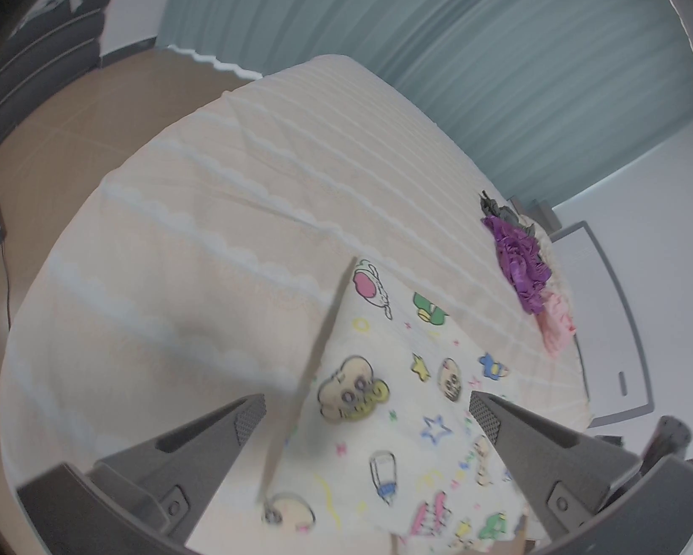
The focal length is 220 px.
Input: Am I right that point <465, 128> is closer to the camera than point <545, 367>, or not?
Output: No.
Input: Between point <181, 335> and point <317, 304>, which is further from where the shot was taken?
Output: Point <317, 304>.
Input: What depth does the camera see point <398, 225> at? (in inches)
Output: About 12 inches.
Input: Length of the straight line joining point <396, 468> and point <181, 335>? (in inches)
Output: About 7 inches.
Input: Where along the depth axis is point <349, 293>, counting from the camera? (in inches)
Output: About 7 inches.
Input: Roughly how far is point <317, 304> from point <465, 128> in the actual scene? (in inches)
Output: About 62 inches.
